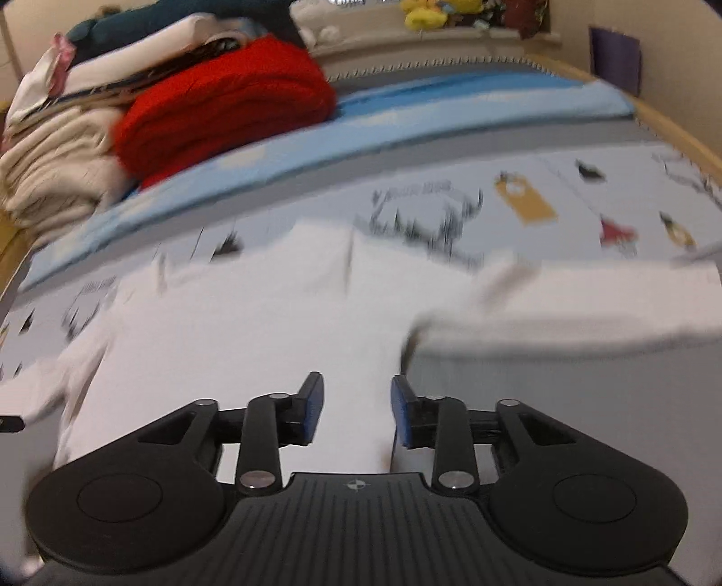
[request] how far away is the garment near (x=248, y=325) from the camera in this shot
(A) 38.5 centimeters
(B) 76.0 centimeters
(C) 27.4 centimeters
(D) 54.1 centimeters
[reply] (A) 38.5 centimeters
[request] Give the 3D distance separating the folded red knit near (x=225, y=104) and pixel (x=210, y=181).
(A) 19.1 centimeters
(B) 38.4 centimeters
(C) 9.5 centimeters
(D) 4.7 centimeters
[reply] (A) 19.1 centimeters
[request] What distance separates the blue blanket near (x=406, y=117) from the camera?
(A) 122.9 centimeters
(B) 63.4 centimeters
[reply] (B) 63.4 centimeters
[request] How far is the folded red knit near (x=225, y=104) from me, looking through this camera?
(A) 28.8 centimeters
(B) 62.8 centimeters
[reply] (B) 62.8 centimeters
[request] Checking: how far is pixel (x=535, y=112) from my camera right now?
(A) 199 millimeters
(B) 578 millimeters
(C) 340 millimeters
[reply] (B) 578 millimeters
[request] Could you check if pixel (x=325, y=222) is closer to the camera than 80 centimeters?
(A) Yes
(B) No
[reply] (A) Yes
